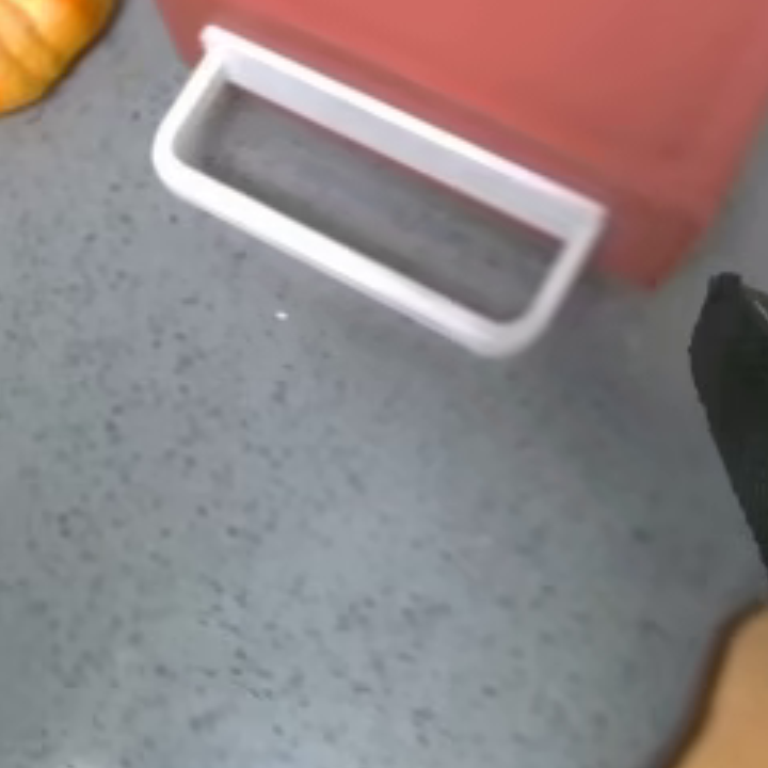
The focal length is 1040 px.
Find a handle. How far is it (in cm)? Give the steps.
Position in the image: (241, 65)
Endpoints: (332, 275), (408, 116)
Span in pixels = √((408 - 332)² + (275 - 116)²) = 176 px
Physical span ≈ 5.7 cm
Distance = focal length × physical span / span in pixels = 1040 × 5.7 / 176 = 33.7 cm
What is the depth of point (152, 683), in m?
0.36
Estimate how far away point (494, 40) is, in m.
0.32
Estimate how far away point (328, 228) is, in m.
0.39
